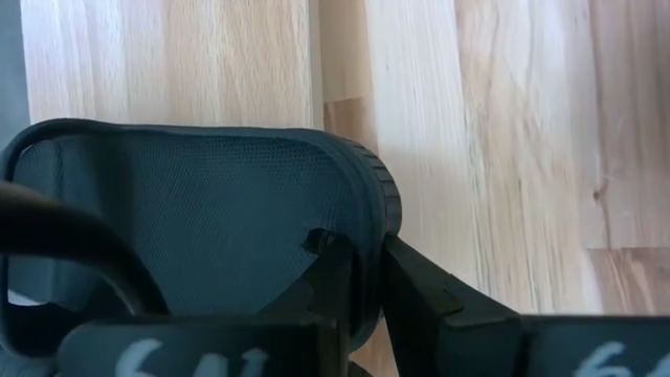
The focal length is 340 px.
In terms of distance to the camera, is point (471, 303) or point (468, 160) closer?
point (471, 303)

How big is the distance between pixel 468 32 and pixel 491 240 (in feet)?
0.326

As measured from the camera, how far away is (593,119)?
14.5 centimetres

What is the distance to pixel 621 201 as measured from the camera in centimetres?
14.4

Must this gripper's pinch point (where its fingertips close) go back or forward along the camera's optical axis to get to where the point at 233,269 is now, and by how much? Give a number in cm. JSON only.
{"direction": "forward", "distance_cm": 4.2}

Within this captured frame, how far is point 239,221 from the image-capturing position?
149 millimetres

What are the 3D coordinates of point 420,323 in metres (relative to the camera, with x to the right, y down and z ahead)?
(0.017, 0.027, 0.070)

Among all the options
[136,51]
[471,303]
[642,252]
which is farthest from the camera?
[136,51]

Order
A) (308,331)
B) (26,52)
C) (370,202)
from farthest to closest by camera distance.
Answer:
(26,52)
(370,202)
(308,331)

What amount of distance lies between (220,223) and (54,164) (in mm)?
103

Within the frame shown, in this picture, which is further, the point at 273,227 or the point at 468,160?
the point at 468,160

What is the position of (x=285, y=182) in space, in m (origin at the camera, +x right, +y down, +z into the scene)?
(-0.022, -0.004, 0.139)

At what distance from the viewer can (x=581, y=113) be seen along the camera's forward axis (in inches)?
5.76

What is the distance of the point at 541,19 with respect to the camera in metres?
0.149

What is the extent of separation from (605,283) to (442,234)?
0.236 ft

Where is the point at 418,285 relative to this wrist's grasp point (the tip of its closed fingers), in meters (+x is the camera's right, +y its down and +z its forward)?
(0.007, 0.001, -0.038)

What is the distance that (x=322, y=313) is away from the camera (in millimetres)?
59

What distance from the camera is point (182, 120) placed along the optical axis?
0.552ft

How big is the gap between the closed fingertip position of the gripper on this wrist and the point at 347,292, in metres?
0.040

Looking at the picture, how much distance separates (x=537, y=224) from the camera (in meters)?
0.155

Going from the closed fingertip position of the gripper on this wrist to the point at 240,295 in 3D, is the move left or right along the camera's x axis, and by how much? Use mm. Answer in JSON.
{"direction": "left", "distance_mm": 54}

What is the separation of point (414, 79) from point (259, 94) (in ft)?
0.251

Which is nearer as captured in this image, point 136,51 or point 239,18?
point 239,18

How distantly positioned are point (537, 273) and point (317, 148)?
118 millimetres

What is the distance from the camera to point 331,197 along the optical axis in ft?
0.423

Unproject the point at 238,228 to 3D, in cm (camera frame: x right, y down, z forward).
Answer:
(-4.4, 1.6, 14.9)

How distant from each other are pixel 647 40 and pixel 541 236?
9.0cm
